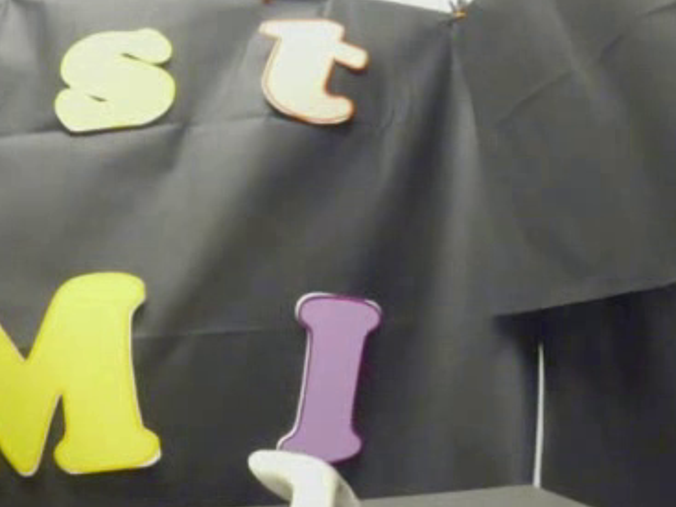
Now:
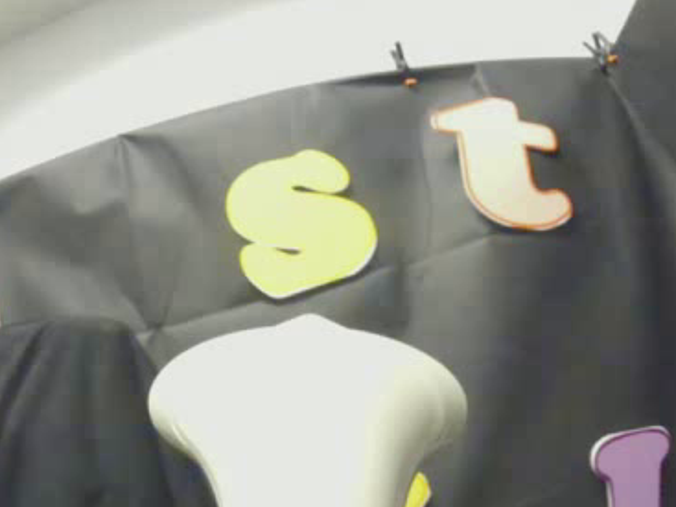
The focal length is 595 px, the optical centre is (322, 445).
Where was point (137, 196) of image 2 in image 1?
out of view
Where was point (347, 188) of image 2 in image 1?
[165, 62]
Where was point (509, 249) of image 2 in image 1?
[279, 131]
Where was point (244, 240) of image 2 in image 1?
[65, 85]
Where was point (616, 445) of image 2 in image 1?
[323, 303]
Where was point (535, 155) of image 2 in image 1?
[339, 68]
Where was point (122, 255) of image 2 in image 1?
out of view
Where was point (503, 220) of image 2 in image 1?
[284, 108]
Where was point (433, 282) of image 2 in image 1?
[206, 143]
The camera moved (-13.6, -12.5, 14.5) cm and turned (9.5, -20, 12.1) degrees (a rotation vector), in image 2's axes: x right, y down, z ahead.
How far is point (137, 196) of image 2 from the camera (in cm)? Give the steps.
In image 1: out of view, so can't triangulate
Depth ≈ 86.3 cm
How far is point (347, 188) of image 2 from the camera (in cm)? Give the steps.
In image 1: (165, 62)
Lens distortion: too large to triangulate
Depth ≈ 81.1 cm
